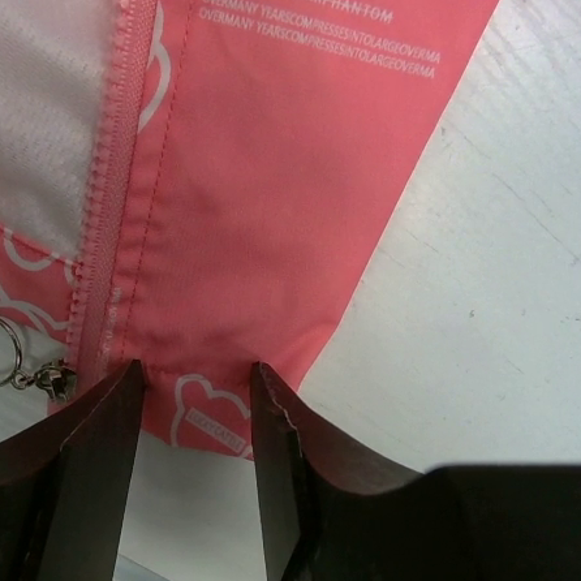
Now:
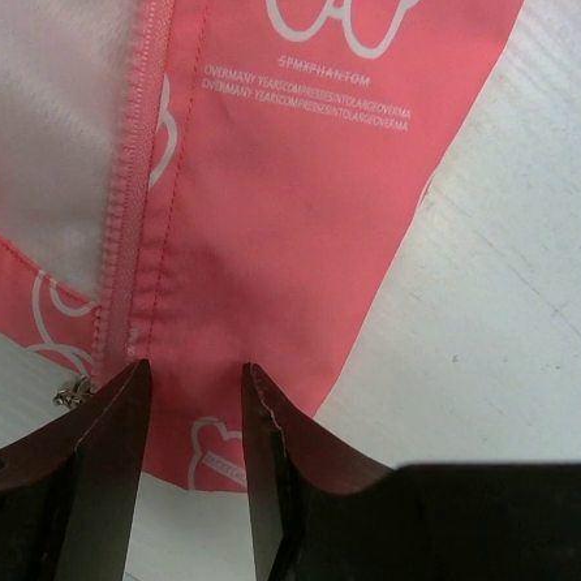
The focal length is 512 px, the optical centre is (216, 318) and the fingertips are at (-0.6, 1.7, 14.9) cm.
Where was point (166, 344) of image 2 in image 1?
[151, 304]
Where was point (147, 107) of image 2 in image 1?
[139, 38]
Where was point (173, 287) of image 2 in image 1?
[162, 241]
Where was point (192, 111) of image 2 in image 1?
[187, 44]
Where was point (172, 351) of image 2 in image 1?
[158, 312]
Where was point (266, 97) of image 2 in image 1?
[269, 30]
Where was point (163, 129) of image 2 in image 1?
[155, 64]
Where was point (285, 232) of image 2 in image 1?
[286, 184]
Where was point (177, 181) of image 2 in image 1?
[170, 123]
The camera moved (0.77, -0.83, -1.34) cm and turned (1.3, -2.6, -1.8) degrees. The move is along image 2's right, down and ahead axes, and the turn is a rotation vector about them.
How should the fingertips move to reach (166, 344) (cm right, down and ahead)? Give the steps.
Same point in image 1: (151, 304)
Lens distortion: small
With the camera's turn undone = (151, 304) rotated by (-1.3, 2.6, 1.8) degrees = (175, 314)
Parallax in y = 314 - 344 = -30 px
Pixels from centre = 314 - 318 = -4 px
Depth = (focal length * move down - pixels from centre * move ahead) / parallax = (512 * (-0.83) - (-4) * (-1.34)) / (-30) = (-424.96 - 5.36) / (-30) = -430.32 / (-30) = 14.3 cm
Right of the camera = (x - centre x) * depth / focal length = (166 - 216) * 14.3 / 512 = -1.4 cm
Down from the camera = (y - centre y) * depth / focal length = (344 - 318) * 14.3 / 512 = 0.7 cm
Offset = (right, down, depth) - fingertips = (-1.4, 0.7, 14.3) - (-0.6, 1.7, 14.9) = (-0.8, -1.0, -0.6) cm
Between the fingers? maybe
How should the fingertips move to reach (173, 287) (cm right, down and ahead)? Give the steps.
Same point in image 1: (162, 241)
Lens distortion: small
With the camera's turn undone = (162, 241) rotated by (-1.3, 2.6, 1.8) degrees = (188, 252)
Parallax in y = 252 - 287 = -35 px
Pixels from centre = 252 - 318 = -66 px
Depth = (focal length * move down - pixels from centre * move ahead) / parallax = (512 * (-0.83) - (-66) * (-1.34)) / (-35) = (-424.96 - 88.44) / (-35) = -513.4 / (-35) = 14.7 cm
Right of the camera = (x - centre x) * depth / focal length = (173 - 216) * 14.7 / 512 = -1.2 cm
Down from the camera = (y - centre y) * depth / focal length = (287 - 318) * 14.7 / 512 = -0.9 cm
Offset = (right, down, depth) - fingertips = (-1.2, -0.9, 14.7) - (-0.6, 1.7, 14.9) = (-0.6, -2.6, -0.2) cm
Between the fingers? no
